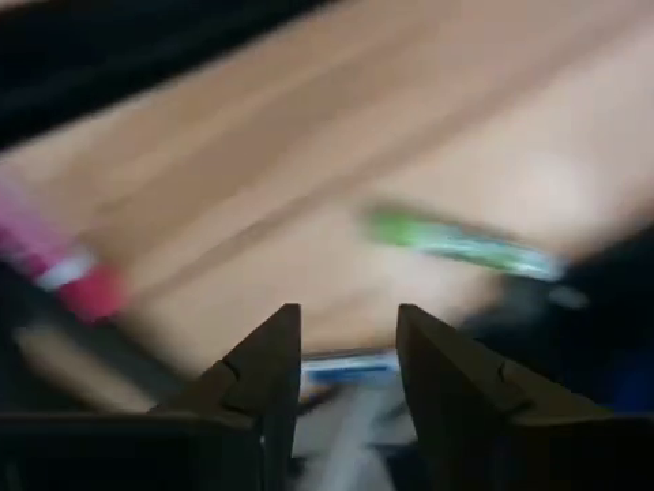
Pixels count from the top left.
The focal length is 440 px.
Query: How far is the green marker at pixel (459,243) from my fingertips, in inches?
Result: ~7.1in
Query: How much space is there between your fingertips and the pink marker at pixel (17,242), in inches?
Result: ~7.0in
